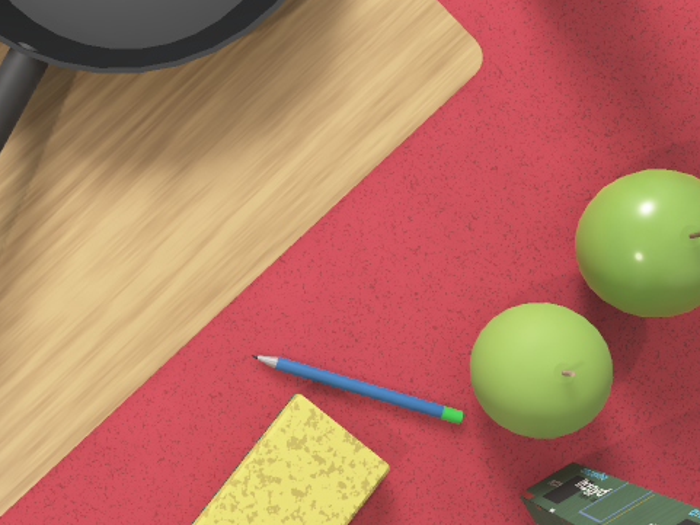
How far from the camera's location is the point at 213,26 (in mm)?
491

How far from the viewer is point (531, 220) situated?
0.521m

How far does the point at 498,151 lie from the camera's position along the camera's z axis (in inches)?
20.53

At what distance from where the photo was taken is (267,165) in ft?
1.639

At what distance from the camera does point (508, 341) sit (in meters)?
0.456

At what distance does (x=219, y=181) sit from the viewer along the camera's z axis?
19.48 inches

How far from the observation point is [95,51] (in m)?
0.475
